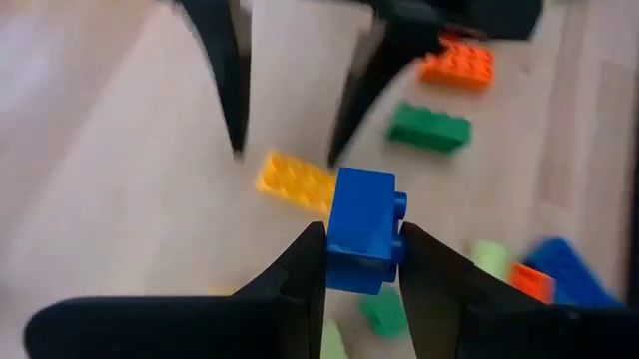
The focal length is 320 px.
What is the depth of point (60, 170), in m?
0.24
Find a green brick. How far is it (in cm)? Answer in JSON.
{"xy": [429, 129], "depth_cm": 25.6}
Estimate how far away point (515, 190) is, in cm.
29.0
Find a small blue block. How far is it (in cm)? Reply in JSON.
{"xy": [363, 229], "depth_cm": 9.8}
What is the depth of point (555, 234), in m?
0.28
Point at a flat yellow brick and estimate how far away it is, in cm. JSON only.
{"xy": [295, 179], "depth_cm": 24.3}
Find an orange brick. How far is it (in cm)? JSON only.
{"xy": [456, 65], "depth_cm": 28.9}
